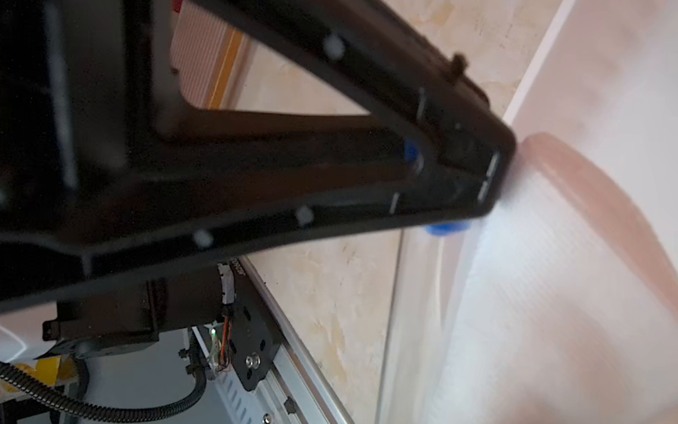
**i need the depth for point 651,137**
19.5 cm

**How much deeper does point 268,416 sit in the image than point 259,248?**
36.1 cm

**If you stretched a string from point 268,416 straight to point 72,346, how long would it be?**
15.8 cm

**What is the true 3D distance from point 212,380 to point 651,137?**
46.8 cm

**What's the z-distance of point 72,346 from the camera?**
40.1 cm

